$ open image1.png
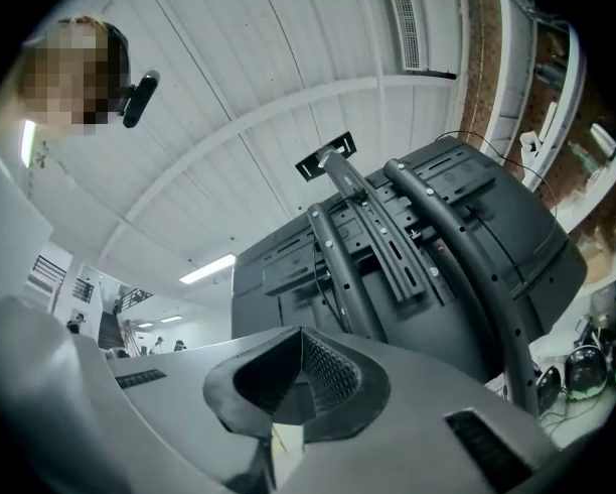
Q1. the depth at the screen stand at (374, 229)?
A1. about 32cm

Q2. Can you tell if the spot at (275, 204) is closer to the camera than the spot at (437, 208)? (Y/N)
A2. N

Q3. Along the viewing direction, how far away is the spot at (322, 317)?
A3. about 35cm

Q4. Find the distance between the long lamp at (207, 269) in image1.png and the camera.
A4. about 208cm

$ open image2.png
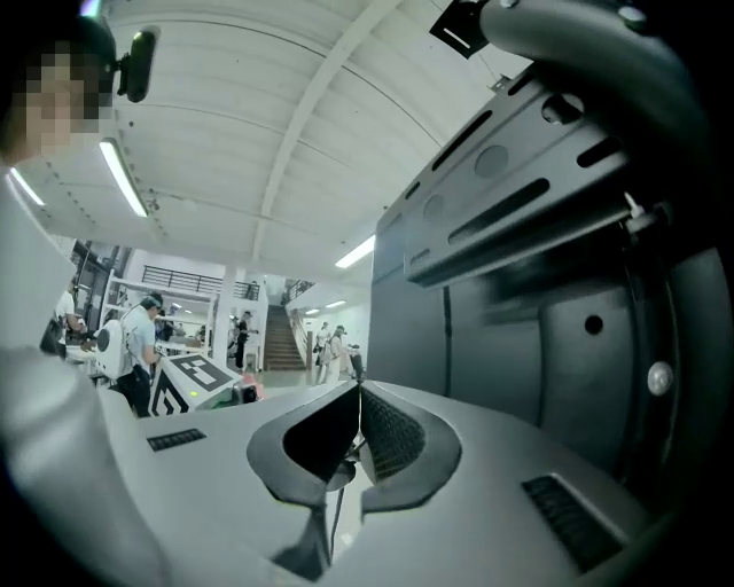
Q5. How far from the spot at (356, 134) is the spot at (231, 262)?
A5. about 311cm

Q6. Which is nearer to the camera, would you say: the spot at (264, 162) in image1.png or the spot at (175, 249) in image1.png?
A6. the spot at (264, 162) in image1.png

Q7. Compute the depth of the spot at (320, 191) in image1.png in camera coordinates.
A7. about 205cm

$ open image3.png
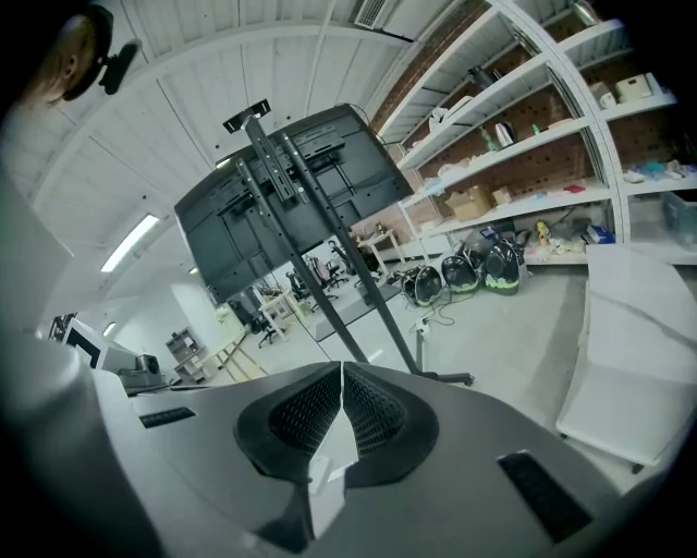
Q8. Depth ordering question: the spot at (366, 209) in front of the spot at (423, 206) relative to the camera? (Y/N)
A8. Y

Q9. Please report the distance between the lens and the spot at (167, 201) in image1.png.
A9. about 142cm

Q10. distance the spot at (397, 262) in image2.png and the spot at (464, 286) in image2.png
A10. about 20cm

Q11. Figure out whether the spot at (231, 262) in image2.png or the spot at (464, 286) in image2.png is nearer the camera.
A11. the spot at (464, 286) in image2.png

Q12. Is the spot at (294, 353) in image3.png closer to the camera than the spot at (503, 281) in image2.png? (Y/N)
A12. N

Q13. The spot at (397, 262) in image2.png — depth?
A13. about 40cm

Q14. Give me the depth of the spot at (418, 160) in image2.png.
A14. about 142cm

